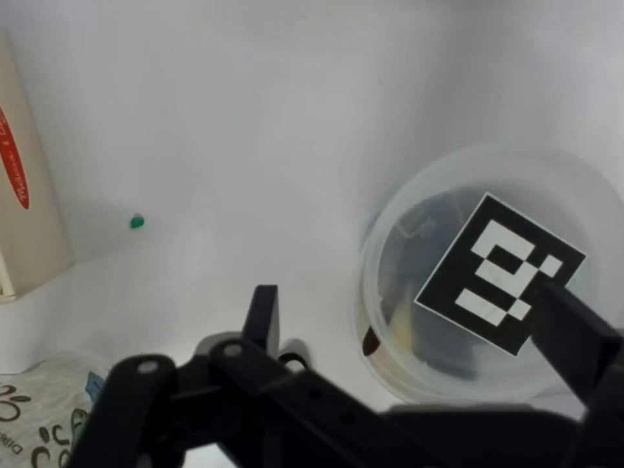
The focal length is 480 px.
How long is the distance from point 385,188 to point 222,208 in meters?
0.098

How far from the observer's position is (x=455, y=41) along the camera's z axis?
26.7 cm

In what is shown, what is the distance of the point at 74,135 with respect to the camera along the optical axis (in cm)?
27.0

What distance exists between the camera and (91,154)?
27.3 cm

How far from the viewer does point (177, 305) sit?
296 mm

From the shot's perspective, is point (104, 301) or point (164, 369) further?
point (104, 301)

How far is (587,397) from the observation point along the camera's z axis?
0.129 meters

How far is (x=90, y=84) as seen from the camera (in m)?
0.264

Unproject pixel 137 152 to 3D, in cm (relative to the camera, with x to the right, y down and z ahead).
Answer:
(-10.0, -4.7, 27.4)

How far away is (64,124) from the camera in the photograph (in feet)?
0.882

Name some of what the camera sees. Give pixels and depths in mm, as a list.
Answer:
- lid (493, 273): 213 mm

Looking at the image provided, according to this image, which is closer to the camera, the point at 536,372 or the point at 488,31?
the point at 536,372

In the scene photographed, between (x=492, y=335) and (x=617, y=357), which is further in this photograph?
(x=492, y=335)

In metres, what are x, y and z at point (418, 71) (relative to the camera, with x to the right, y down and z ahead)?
(0.060, -0.092, 0.270)

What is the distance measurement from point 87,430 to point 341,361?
23.4 centimetres

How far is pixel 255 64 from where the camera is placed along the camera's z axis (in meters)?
0.266

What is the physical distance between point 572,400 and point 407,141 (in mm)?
212

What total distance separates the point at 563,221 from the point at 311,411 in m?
0.162
